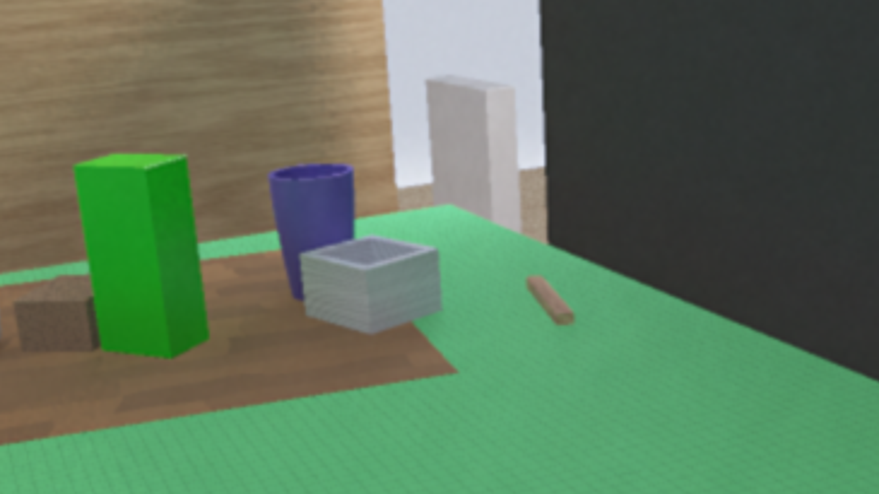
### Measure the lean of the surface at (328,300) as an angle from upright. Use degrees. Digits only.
0

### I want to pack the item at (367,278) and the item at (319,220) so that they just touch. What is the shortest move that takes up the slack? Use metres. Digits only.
0.008

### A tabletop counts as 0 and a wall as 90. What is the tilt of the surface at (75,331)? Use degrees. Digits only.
89

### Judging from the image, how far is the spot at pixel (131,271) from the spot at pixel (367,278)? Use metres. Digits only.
0.171

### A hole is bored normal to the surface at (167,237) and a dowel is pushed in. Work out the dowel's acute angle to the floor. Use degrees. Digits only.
1

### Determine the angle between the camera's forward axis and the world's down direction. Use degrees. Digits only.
76

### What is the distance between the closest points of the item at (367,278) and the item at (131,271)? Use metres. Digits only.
0.085

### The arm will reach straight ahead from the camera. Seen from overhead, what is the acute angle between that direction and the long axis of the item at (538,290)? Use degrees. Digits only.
7

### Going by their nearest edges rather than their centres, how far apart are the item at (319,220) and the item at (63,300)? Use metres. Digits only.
0.126

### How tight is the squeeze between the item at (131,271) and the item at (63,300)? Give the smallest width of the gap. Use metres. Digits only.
0.006

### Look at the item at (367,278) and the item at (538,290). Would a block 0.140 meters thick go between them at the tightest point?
no

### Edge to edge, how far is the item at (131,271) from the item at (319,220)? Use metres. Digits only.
0.100

